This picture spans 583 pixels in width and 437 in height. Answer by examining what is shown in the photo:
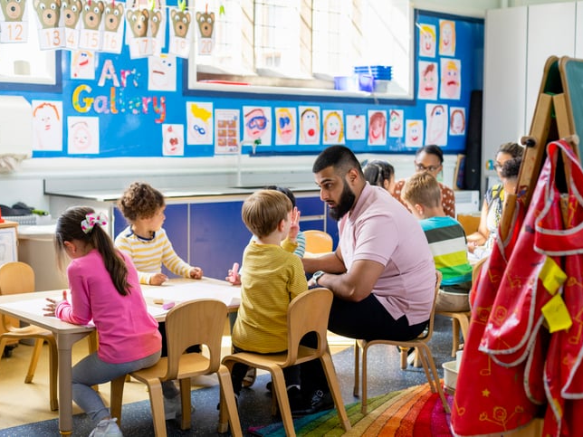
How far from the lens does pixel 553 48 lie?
752 cm

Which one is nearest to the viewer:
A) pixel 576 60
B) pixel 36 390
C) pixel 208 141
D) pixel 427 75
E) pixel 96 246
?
pixel 576 60

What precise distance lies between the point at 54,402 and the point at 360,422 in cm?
134

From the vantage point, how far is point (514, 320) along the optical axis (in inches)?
80.3

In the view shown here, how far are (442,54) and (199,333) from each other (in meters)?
5.54

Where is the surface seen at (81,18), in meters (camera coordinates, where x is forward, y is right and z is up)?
(5.24, -1.27, 1.21)

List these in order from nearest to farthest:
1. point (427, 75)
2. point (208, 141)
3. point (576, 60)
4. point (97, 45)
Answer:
point (576, 60), point (97, 45), point (208, 141), point (427, 75)

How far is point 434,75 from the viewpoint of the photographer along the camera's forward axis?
26.2 ft

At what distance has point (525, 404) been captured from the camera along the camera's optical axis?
2.11m

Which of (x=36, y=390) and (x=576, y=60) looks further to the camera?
(x=36, y=390)

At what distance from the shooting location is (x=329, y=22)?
757cm

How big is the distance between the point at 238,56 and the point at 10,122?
228cm

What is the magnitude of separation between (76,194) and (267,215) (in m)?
2.39

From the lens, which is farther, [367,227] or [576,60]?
[367,227]

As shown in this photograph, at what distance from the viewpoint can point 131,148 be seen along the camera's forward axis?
19.5 feet

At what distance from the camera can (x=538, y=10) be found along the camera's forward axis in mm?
7541

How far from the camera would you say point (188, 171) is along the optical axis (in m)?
6.29

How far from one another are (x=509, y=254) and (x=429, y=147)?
383 cm

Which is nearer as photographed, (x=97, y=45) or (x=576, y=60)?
(x=576, y=60)

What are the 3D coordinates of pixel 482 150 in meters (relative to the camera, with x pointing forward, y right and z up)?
(8.14, 1.79, 0.64)

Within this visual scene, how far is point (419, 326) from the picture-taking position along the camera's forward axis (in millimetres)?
3691

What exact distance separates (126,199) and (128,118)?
2154 millimetres

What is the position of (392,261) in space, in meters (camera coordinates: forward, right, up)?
(3.62, 0.42, -0.18)
